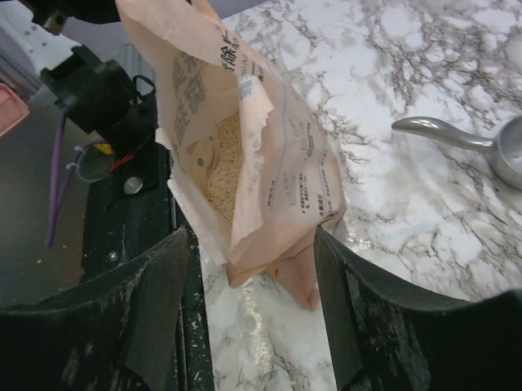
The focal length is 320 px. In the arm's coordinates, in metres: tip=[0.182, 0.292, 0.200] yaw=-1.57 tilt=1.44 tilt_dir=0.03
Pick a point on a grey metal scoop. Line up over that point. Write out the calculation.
Grey metal scoop: at (504, 148)
Spot straight below the gripper: (303, 321)
Offset right in the image ~ 0.212 m
Offset up in the image ~ 0.140 m
Image right, in the arm's axes = (cos(yaw), sin(yaw)) = (cos(-1.57), sin(-1.57)) = (0.001, -1.000)
Image up, in the arm's axes = (-sin(yaw), cos(yaw)) = (1.000, 0.001)
Move = offset right * image right + offset up * image up = 0.212 * (0.001, -1.000) + 0.140 * (1.000, 0.001) = (0.140, -0.212) m
Target = tip + move = (0.182, 0.292) + (0.140, -0.212) = (0.322, 0.080) m
Length of the move = sqrt(0.140**2 + (-0.212)**2) = 0.254 m
Lined up to begin with (within 0.02 m)? 0.254 >= 0.02, so no
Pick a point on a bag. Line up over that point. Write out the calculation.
Bag: at (278, 187)
Spot straight below the gripper: (303, 321)
Offset right in the image ~ 0.009 m (measured in the arm's xy plane; from this camera angle, the point appears left of the landing spot)
Offset up in the image ~ 0.046 m
Image right, in the arm's axes = (cos(yaw), sin(yaw)) = (cos(-1.57), sin(-1.57)) = (0.001, -1.000)
Image up, in the arm's axes = (-sin(yaw), cos(yaw)) = (1.000, 0.001)
Move = offset right * image right + offset up * image up = 0.009 * (0.001, -1.000) + 0.046 * (1.000, 0.001) = (0.046, -0.009) m
Target = tip + move = (0.182, 0.292) + (0.046, -0.009) = (0.228, 0.283) m
Length of the move = sqrt(0.046**2 + (-0.009)**2) = 0.047 m
Lined up to begin with (within 0.02 m)? 0.047 >= 0.02, so no
